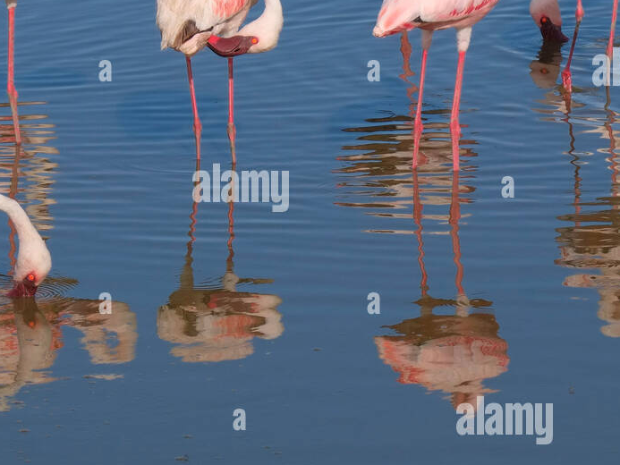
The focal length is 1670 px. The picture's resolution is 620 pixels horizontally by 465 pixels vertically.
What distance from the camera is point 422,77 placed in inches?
351

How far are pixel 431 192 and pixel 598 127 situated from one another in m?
1.50

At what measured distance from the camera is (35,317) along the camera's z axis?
6831 millimetres

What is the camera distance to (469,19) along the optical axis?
8877 mm

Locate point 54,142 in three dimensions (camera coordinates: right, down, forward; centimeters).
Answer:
(-142, -50, 928)

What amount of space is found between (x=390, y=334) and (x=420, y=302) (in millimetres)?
392

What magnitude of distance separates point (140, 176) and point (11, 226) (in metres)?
0.91

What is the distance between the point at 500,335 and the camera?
6.68 meters

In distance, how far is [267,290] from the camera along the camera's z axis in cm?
718

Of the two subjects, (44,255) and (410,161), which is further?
(410,161)

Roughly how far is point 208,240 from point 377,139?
183 centimetres

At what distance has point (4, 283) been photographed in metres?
7.21

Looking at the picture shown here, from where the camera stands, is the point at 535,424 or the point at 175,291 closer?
the point at 535,424

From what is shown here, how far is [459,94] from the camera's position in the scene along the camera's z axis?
350 inches

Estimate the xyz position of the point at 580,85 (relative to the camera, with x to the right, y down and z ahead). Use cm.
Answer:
(166, -91, 1040)

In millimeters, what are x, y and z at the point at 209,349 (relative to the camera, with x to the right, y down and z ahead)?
(-394, 460, 6580)

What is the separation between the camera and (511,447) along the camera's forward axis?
5.71 m

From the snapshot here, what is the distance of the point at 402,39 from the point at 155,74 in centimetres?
187

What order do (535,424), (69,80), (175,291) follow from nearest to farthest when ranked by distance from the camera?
1. (535,424)
2. (175,291)
3. (69,80)

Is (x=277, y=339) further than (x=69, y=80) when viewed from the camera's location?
No

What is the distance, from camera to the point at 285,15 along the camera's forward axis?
1159 cm

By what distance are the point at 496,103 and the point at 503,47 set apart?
4.27ft

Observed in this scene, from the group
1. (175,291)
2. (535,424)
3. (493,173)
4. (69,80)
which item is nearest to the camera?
(535,424)
